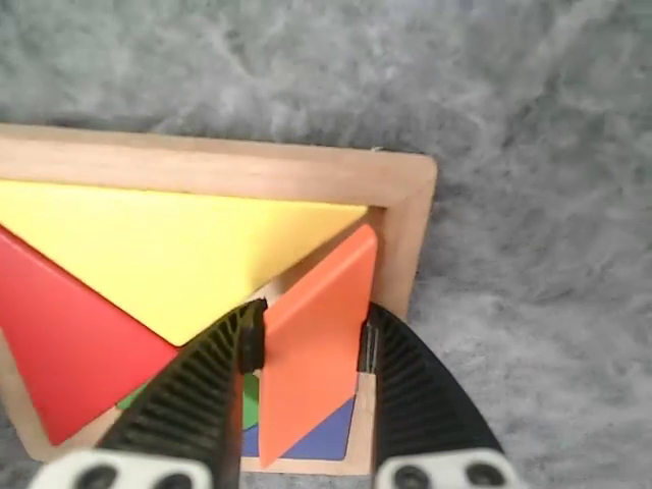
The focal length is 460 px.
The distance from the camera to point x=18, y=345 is 14 cm.
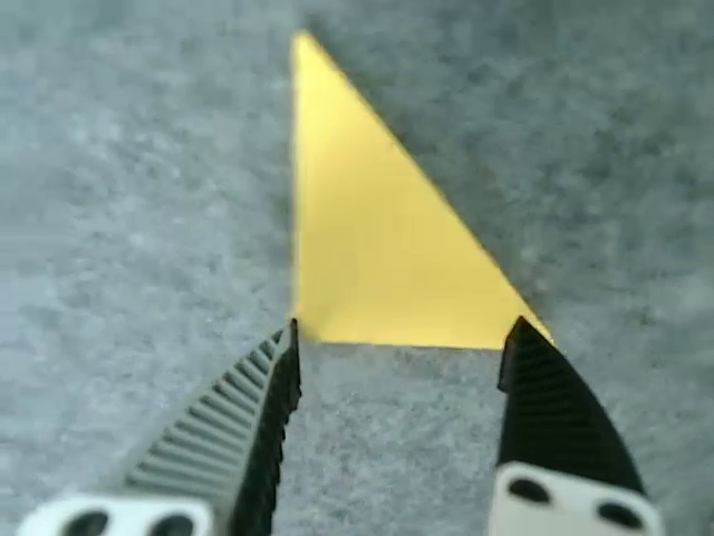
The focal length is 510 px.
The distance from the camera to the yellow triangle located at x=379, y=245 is 12 cm.
